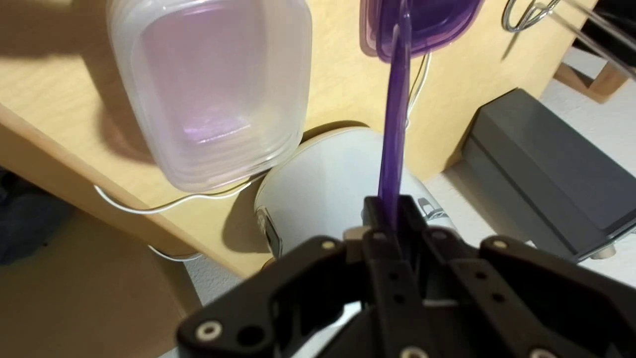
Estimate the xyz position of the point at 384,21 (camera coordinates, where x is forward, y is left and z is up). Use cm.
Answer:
(42.8, -7.5, 18.6)

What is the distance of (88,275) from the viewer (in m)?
0.735

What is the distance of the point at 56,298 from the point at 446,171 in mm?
951

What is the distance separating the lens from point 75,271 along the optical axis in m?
0.736

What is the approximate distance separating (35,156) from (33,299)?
486 millimetres

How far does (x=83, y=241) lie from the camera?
0.763 metres

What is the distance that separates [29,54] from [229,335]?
337mm

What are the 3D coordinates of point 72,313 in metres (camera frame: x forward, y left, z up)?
(0.703, 0.477, -0.257)

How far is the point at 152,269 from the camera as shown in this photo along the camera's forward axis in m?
0.751

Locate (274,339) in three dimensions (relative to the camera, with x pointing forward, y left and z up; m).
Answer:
(0.087, 0.011, -0.038)

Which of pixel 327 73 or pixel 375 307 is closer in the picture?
pixel 375 307

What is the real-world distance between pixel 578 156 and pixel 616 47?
289 millimetres

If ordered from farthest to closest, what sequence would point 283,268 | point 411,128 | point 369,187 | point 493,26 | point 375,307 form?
point 411,128, point 493,26, point 369,187, point 283,268, point 375,307

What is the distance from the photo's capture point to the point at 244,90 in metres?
0.412

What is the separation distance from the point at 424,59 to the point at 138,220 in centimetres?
50.3

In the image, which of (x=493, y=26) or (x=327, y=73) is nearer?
(x=327, y=73)

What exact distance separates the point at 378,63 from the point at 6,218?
698 mm

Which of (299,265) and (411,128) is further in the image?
(411,128)

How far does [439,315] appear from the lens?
91 mm

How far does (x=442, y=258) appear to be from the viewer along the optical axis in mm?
111

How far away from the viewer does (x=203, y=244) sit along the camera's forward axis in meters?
0.689

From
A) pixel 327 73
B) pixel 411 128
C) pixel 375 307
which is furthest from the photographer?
pixel 411 128

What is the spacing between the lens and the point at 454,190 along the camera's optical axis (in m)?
0.988
